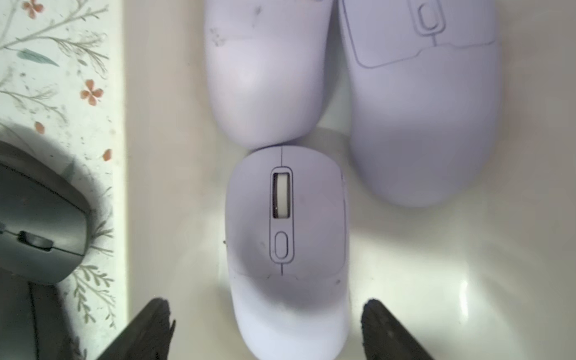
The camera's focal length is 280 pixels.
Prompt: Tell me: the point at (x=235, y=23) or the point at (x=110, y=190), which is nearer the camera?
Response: the point at (x=235, y=23)

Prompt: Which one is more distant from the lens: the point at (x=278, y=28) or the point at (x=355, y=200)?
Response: the point at (x=355, y=200)

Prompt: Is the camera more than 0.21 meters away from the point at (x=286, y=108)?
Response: nope

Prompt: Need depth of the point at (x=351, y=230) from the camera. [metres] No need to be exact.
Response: 0.16 meters

